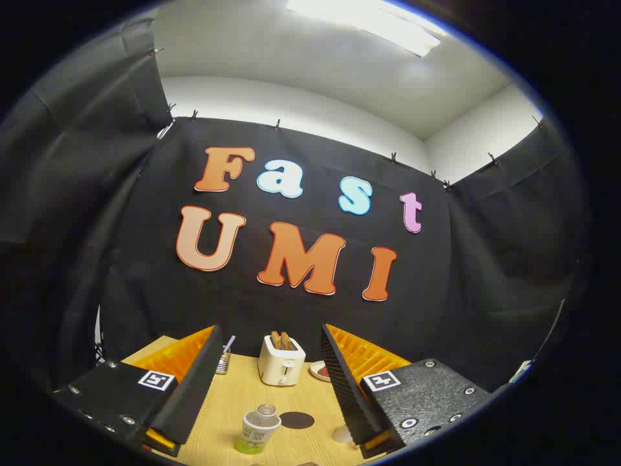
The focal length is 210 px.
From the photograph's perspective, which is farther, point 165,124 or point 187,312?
point 165,124

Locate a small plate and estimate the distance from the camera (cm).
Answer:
[319, 371], 61.1 cm

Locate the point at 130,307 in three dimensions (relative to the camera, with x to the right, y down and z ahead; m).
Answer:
(-0.726, 0.353, 0.587)

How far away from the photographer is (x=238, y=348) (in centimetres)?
67.8

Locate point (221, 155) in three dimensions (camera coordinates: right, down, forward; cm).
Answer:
(-42.5, -45.4, 92.3)

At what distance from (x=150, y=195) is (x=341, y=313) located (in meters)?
1.041

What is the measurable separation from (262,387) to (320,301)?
0.447 meters

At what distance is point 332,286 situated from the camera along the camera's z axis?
83.6 cm

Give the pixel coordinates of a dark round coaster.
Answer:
(297,420)

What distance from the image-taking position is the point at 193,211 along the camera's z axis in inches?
31.07

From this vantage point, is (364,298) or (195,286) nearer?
(195,286)

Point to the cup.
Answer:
(341, 434)

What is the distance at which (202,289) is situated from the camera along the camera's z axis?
2.335 ft

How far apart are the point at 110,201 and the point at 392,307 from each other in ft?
4.594

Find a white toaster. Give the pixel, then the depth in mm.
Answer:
(280,360), 481 mm

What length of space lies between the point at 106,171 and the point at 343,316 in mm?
1204

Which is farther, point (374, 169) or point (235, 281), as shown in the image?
point (374, 169)

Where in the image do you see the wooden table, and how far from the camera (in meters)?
[243, 395], 0.381 meters

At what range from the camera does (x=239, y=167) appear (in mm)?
919

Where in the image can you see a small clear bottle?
(258, 429)

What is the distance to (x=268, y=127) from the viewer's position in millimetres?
1070

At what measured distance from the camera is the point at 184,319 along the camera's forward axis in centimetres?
66.0

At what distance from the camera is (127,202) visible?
0.688 m
